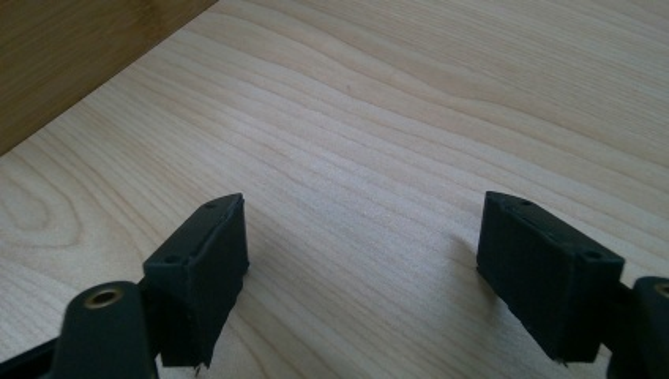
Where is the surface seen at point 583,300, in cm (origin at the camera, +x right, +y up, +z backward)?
(4.7, -2.1, -6.4)

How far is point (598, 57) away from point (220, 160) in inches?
6.61

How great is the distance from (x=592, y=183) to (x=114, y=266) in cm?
15.9

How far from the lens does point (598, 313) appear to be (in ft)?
0.210

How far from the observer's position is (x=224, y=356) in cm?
9.1

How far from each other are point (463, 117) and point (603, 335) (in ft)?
0.290

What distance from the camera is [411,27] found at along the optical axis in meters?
0.161

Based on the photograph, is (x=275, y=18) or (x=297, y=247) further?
(x=275, y=18)

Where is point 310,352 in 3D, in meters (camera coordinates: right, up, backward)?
(-0.006, -0.044, -0.092)

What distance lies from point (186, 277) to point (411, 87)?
118 mm

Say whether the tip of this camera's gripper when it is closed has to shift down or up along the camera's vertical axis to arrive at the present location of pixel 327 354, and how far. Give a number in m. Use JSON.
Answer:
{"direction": "down", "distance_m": 0.036}

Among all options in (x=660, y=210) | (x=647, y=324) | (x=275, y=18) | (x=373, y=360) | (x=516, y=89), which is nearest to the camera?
(x=647, y=324)

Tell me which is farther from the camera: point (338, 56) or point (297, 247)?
point (338, 56)

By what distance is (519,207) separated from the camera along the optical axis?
0.080 meters

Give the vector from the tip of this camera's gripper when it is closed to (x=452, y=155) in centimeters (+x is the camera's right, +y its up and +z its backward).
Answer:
(3.4, 2.1, -1.2)

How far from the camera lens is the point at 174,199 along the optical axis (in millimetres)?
115

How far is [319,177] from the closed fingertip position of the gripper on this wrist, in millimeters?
20

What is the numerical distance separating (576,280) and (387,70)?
110mm

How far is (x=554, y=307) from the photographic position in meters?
0.067

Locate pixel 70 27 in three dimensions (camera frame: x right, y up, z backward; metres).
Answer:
(-0.095, 0.059, -0.122)

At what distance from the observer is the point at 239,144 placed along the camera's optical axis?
0.416ft

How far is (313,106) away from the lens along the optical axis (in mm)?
136

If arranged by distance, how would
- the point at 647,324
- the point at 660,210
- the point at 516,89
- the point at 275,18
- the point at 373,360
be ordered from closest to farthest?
the point at 647,324 → the point at 373,360 → the point at 660,210 → the point at 516,89 → the point at 275,18

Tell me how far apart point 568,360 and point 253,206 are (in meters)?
0.091

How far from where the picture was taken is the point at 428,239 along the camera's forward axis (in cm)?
10.8

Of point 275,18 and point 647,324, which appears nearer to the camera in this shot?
point 647,324

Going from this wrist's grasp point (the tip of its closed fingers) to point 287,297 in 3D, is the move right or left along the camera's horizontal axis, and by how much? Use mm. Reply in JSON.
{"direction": "left", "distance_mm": 22}
